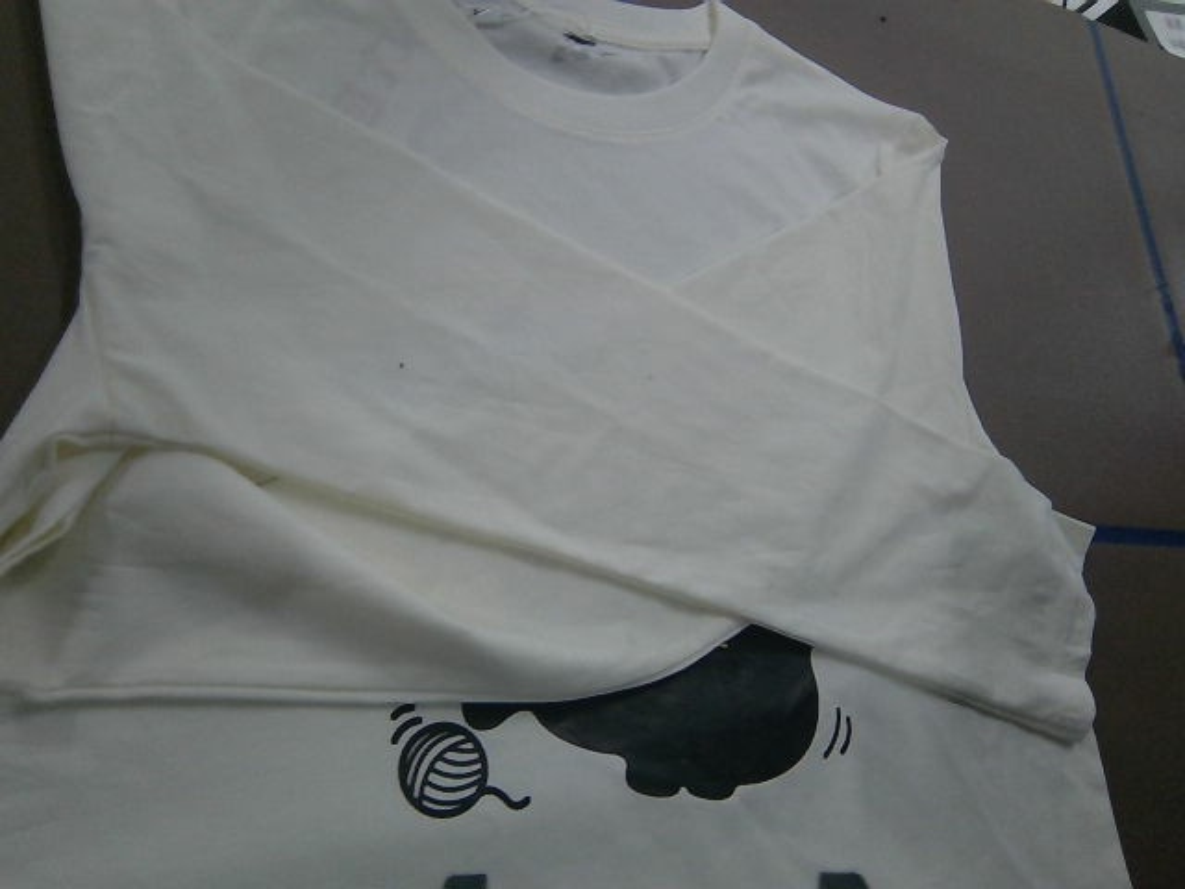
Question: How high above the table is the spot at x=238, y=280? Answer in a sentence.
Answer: Its height is 0 mm.

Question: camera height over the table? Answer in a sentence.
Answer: It's 309 mm up.

